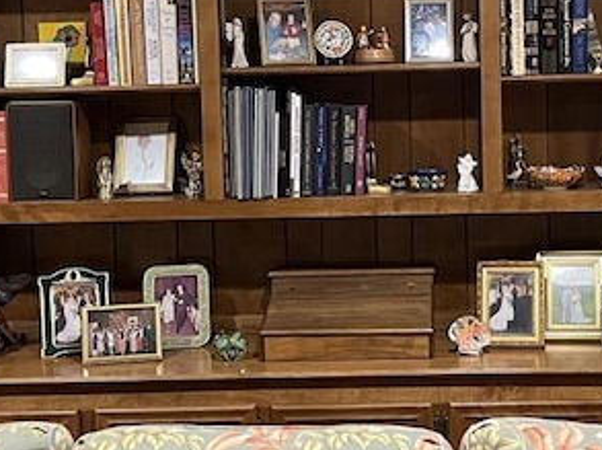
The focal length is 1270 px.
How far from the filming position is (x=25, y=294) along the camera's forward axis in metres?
3.73

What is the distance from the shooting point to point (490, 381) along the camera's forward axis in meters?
3.18

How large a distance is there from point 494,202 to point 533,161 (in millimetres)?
298

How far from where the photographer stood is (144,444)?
2253mm

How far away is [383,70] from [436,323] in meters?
0.78

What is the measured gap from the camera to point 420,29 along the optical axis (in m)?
3.42

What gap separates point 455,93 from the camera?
3558mm

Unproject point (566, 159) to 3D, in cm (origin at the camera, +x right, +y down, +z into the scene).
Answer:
(75, -19, 356)

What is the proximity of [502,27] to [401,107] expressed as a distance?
420 millimetres

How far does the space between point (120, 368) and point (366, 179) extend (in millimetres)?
818

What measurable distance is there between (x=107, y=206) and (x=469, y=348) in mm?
1028

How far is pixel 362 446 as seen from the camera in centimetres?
220

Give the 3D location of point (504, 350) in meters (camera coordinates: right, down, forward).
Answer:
(0.54, 0.33, 3.38)

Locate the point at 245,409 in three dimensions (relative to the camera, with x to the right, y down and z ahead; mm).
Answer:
(-138, 466, 3260)

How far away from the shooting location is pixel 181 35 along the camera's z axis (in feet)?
11.2

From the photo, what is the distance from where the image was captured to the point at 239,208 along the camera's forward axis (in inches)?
134

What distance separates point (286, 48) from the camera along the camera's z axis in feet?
11.3

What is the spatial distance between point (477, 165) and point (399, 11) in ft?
1.61
